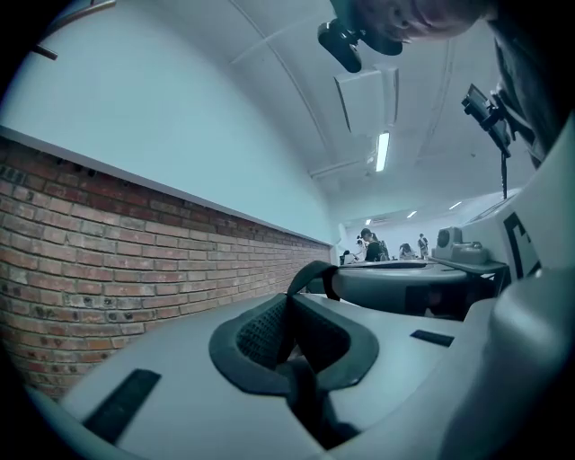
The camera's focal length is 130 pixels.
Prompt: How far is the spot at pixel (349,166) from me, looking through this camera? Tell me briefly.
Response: 2.50 m from the camera.

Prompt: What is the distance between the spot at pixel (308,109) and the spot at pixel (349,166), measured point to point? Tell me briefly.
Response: Somewhere around 1.44 m.

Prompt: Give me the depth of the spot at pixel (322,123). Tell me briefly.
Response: Approximately 1.81 m.

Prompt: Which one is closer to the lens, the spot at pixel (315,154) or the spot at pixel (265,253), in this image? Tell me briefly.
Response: Pretty sure it's the spot at pixel (265,253).

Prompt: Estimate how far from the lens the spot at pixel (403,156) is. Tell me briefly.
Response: 2.35 m or so.

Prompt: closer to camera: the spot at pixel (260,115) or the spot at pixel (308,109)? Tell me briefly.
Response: the spot at pixel (260,115)

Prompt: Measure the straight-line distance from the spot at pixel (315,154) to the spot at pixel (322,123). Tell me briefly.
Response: Roughly 0.69 m in a straight line.

